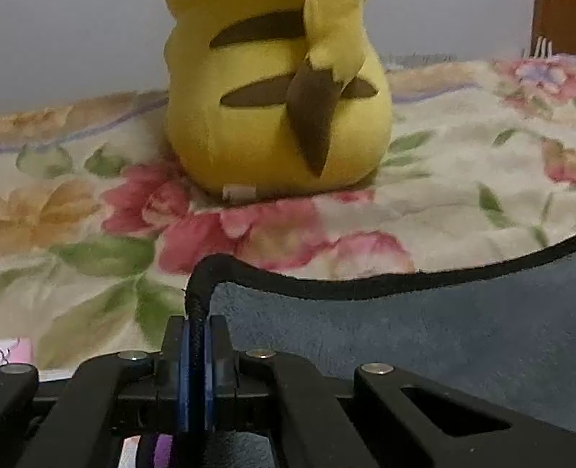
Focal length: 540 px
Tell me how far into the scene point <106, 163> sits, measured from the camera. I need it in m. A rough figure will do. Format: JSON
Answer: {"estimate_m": 0.57}
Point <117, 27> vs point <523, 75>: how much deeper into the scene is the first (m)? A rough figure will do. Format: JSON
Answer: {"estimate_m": 0.45}
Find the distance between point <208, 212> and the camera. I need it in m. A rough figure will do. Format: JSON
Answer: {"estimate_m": 0.47}
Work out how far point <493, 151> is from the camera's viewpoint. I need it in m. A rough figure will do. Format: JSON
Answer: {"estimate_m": 0.62}
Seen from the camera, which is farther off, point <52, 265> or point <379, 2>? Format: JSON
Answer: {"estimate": "point <379, 2>"}
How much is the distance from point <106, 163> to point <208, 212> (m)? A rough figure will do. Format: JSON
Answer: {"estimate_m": 0.17}
